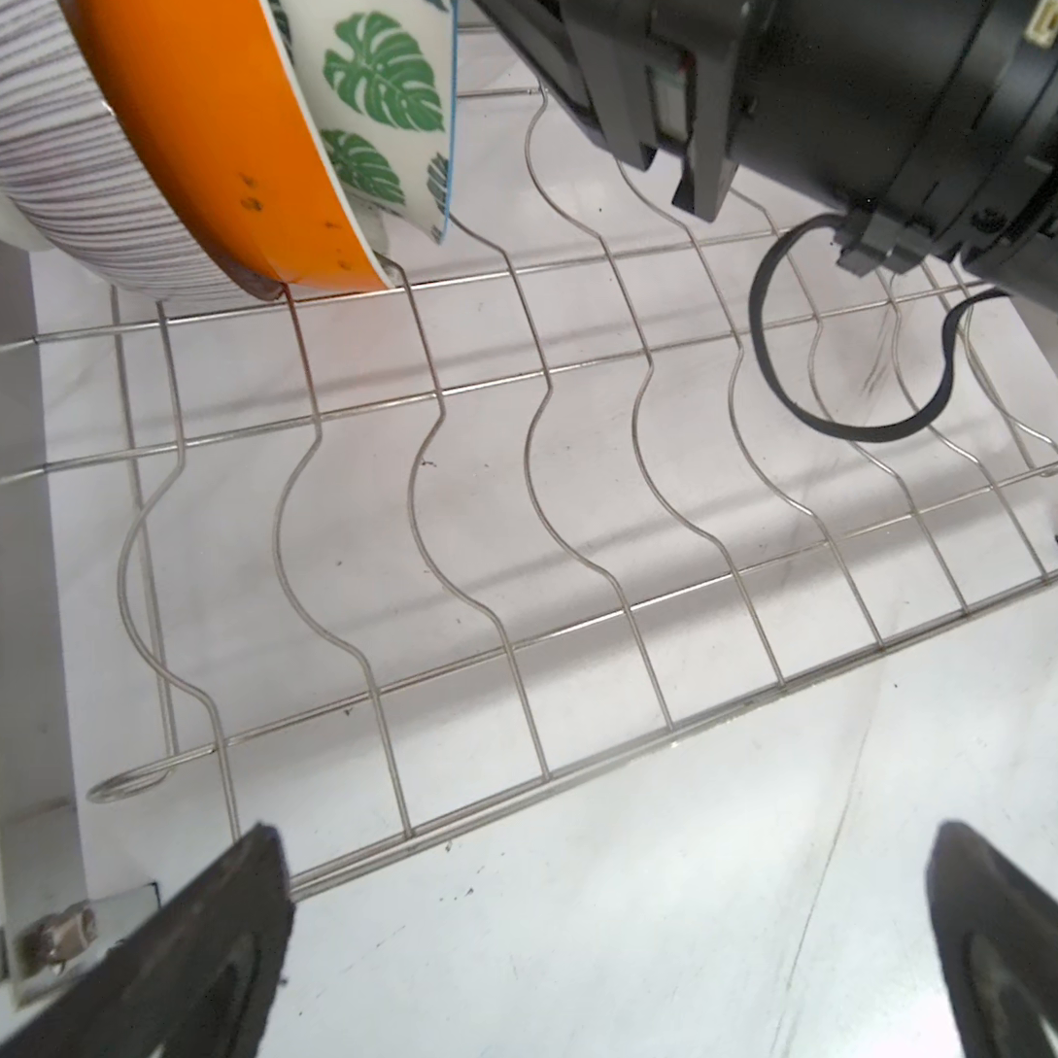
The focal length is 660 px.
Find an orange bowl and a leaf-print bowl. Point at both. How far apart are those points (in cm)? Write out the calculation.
Orange bowl: at (195, 97), depth ≈ 15.2 cm
Leaf-print bowl: at (385, 68), depth ≈ 15.4 cm
Gap across the image ≈ 4.4 cm
Depth gap = 15.4 - 15.2 = 0.2 cm
Total distance = sqrt(gap across the image^2 + depth gap^2) = sqrt(4.4^2 + 0.2^2) = 4.4 cm
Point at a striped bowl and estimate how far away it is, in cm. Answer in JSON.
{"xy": [20, 126], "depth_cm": 14.4}
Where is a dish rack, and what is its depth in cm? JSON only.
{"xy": [16, 549], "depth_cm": 16.0}
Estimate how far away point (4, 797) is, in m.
0.134
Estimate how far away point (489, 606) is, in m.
0.232
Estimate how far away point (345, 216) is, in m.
0.171
